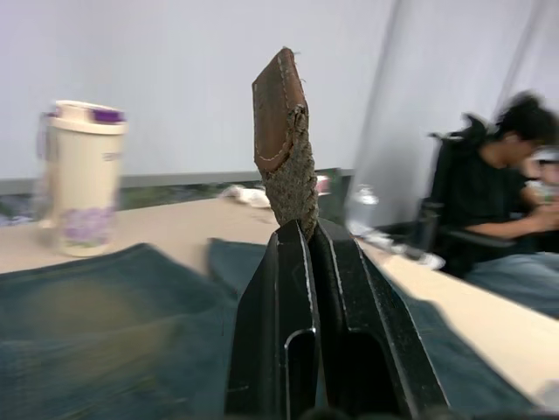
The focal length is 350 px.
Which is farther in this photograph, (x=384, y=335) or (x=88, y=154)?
(x=88, y=154)

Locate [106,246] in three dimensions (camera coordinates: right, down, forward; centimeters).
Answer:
(-21.5, 4.5, 42.7)

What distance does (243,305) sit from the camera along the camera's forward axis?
69 mm

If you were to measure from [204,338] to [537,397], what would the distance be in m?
0.35

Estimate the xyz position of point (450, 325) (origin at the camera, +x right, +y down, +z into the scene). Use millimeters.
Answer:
(229, 155, 459)

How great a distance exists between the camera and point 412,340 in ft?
0.20

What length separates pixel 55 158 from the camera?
36.8 centimetres

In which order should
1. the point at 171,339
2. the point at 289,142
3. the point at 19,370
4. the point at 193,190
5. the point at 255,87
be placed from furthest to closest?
1. the point at 193,190
2. the point at 171,339
3. the point at 19,370
4. the point at 255,87
5. the point at 289,142

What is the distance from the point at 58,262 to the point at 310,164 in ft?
1.38

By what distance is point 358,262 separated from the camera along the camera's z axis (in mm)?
71

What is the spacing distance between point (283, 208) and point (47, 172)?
37.6 cm

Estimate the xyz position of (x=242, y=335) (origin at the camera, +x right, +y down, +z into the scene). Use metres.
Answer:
(-0.007, 0.023, 0.063)

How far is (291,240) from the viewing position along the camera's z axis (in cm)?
8.0

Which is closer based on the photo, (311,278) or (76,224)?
(311,278)

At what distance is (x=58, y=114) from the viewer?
37.0cm

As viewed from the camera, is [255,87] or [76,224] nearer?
[255,87]

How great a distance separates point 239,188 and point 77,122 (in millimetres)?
416

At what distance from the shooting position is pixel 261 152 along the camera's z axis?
0.12 m

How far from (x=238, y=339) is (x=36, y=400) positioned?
270mm

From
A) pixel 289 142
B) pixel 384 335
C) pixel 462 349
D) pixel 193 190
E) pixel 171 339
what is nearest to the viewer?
pixel 384 335

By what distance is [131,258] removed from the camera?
426 mm

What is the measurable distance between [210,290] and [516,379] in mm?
355

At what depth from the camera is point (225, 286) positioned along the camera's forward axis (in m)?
0.41
